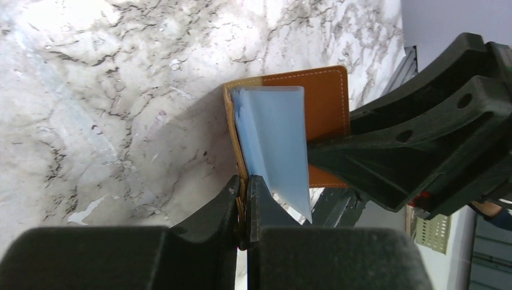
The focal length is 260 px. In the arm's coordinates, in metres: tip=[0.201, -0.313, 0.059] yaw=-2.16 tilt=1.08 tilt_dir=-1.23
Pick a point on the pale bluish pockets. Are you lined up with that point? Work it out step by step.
Pale bluish pockets: at (272, 139)
Spot straight below the gripper: (194, 170)
Error right in the picture ≈ 0.011 m
Error up in the picture ≈ 0.024 m
Picture right, in the arm's axes = (cos(yaw), sin(yaw)) = (cos(-2.16), sin(-2.16)) = (-0.556, -0.831)
Picture up, in the arm's axes = (-sin(yaw), cos(yaw)) = (0.831, -0.556)
Move = error right * picture right + error up * picture up = 0.011 * (-0.556, -0.831) + 0.024 * (0.831, -0.556) = (0.014, -0.022) m
Target = tip + move = (0.201, -0.313) + (0.014, -0.022) = (0.215, -0.335) m
Distance to move = sqrt(0.014^2 + (-0.022)^2) = 0.026 m
Lined up (within 0.02 m)? 0.026 >= 0.02, so no
